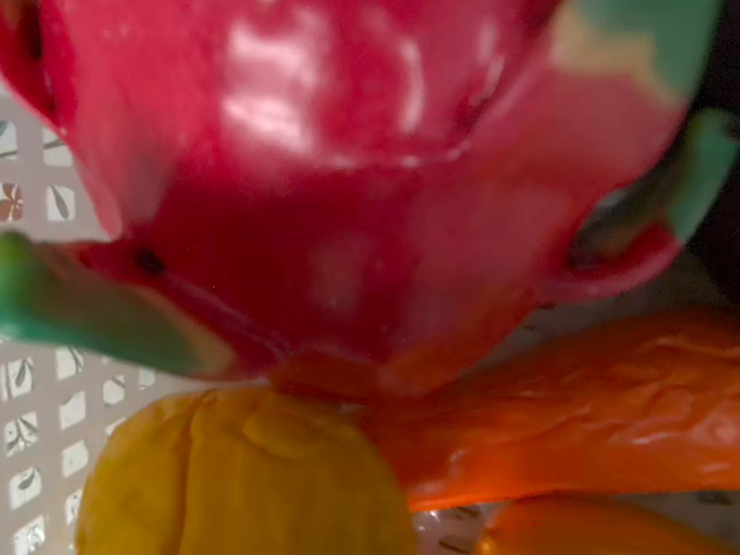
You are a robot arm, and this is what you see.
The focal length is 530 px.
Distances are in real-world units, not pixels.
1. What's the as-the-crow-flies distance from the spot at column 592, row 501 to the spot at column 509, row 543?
Roughly 2.2 centimeters.
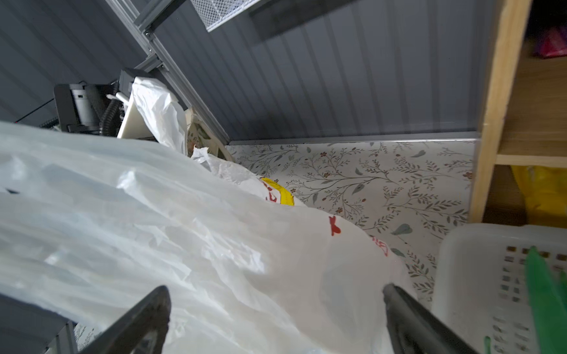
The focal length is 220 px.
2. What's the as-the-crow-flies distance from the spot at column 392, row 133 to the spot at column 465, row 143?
Roughly 15.6 centimeters.
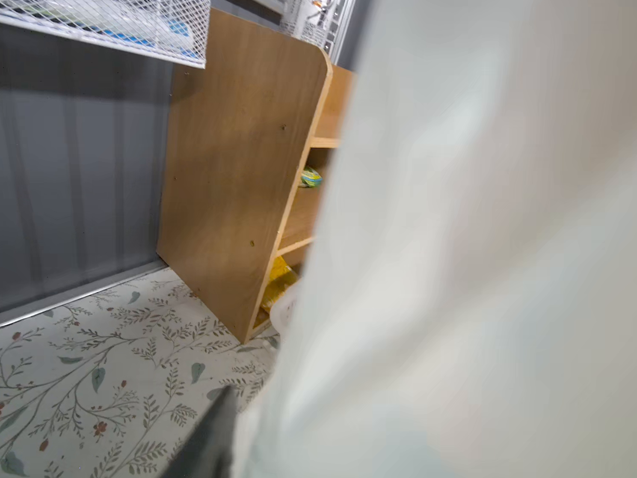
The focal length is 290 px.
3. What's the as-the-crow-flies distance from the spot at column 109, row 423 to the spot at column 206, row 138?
Roughly 35.5 centimeters.
